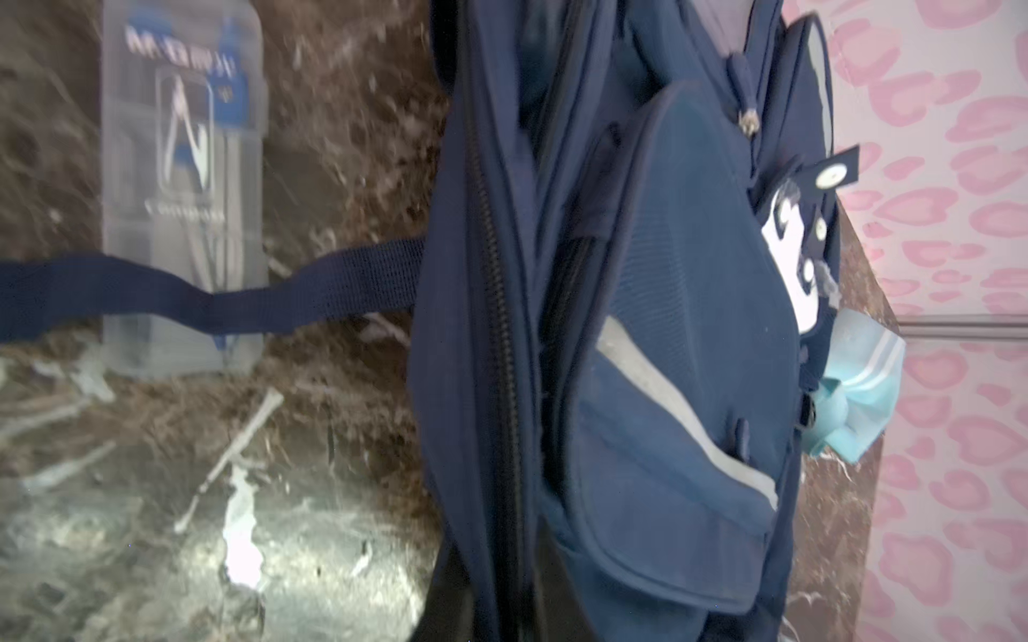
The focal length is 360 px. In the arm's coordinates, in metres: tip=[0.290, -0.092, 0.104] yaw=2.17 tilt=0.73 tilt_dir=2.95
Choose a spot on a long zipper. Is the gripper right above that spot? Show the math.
Long zipper: pixel (512, 594)
Spot straight below the gripper: (390, 437)
Offset right in the picture ≈ -0.013 m, ignoring height (the point only appears right of the landing spot because of the viewpoint)
Offset up in the picture ≈ 0.003 m
Picture right, in the arm's axes = (cos(yaw), sin(yaw)) = (cos(2.17), sin(2.17)) = (-0.564, 0.826)
Picture up, in the arm's axes = (-sin(yaw), cos(yaw)) = (-0.826, -0.564)
Move = offset right × picture right + offset up × picture up = -0.013 × (-0.564, 0.826) + 0.003 × (-0.826, -0.564) = (0.005, -0.012) m
Target = tip + move = (0.290, -0.092) + (0.005, -0.012) = (0.295, -0.104) m
Length of the move = √(0.005² + (-0.012)²) = 0.013 m
Lined up (within 0.02 m)? 0.013 < 0.02, so yes
